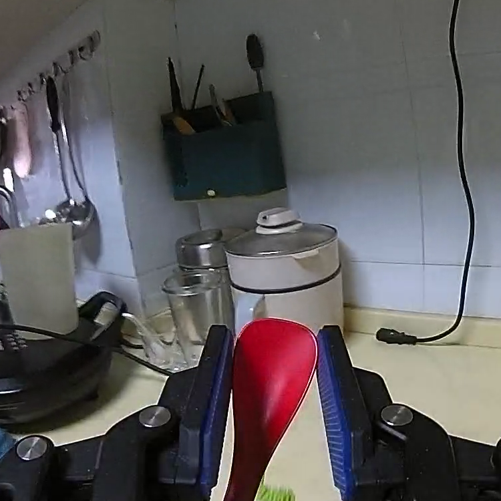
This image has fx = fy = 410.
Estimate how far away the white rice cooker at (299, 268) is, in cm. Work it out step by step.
Real span ≈ 15.6 cm
Opposite edges: (229, 276), (339, 264)
Span in the image = √((339 - 229)² + (276 - 264)²) = 111 px
Depth = focal length · real span / span in the image = 410 · 15.6 / 111 = 57.6 cm
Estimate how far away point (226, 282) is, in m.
0.621
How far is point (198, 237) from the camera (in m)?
0.710
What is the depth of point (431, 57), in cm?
51.8
